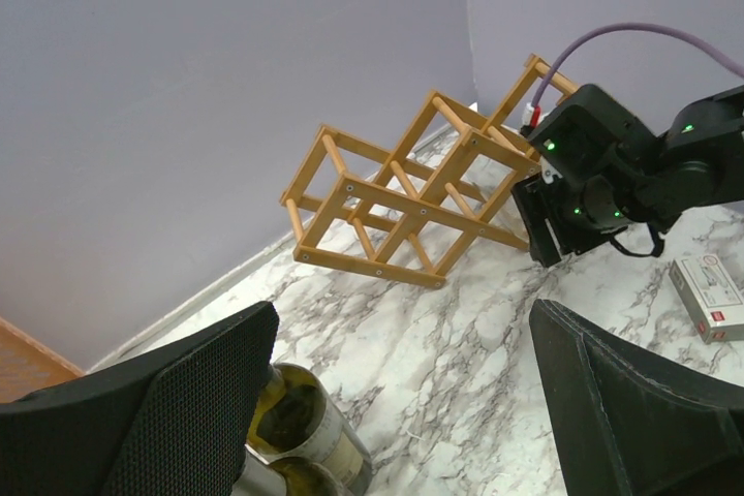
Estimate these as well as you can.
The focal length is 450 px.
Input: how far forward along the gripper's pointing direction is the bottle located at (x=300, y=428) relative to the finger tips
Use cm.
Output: Around 4.0cm to go.
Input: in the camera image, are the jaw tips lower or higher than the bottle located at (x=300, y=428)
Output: The jaw tips are higher in the camera image.
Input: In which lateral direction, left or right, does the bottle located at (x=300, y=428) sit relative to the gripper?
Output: For the bottle located at (x=300, y=428), it's left.
